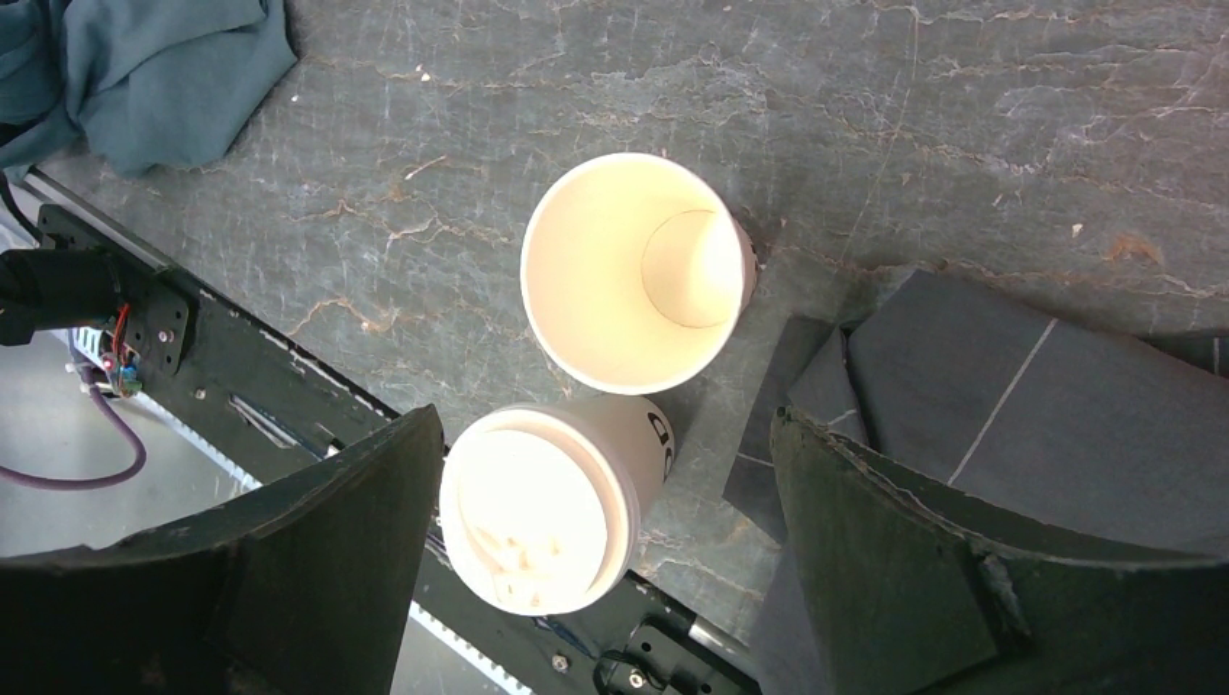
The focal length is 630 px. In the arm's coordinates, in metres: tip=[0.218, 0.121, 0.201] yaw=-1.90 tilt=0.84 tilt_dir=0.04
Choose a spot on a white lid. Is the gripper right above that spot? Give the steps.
White lid: pixel (522, 514)
Where the gripper would land: (694, 371)
Offset right in the image: about -0.070 m
Offset up in the image: about -0.063 m
Image right, in the arm's axes = (cos(yaw), sin(yaw)) = (cos(-1.90), sin(-1.90)) = (-0.323, -0.946)
Image up, in the arm's axes = (-sin(yaw), cos(yaw)) = (0.946, -0.323)
Move = offset right * image right + offset up * image up = -0.070 * (-0.323, -0.946) + (-0.063) * (0.946, -0.323) = (-0.037, 0.087) m
Target = tip + move = (0.218, 0.121) + (-0.037, 0.087) = (0.181, 0.208) m
Distance to move = sqrt((-0.037)^2 + 0.087^2) = 0.095 m
Lined up (within 0.02 m)? 0.095 >= 0.02, so no
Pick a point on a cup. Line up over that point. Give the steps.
Cup: pixel (557, 469)
Where the gripper would land: (694, 371)
Offset right in the image: about -0.053 m
Offset up in the image: about -0.041 m
Image right, in the arm's axes = (cos(yaw), sin(yaw)) = (cos(-1.90), sin(-1.90)) = (-0.323, -0.946)
Image up, in the arm's axes = (-sin(yaw), cos(yaw)) = (0.946, -0.323)
Move = offset right * image right + offset up * image up = -0.053 * (-0.323, -0.946) + (-0.041) * (0.946, -0.323) = (-0.022, 0.063) m
Target = tip + move = (0.218, 0.121) + (-0.022, 0.063) = (0.196, 0.184) m
Distance to move = sqrt((-0.022)^2 + 0.063^2) = 0.067 m
Already lined up (within 0.02 m)? 0.067 >= 0.02, so no
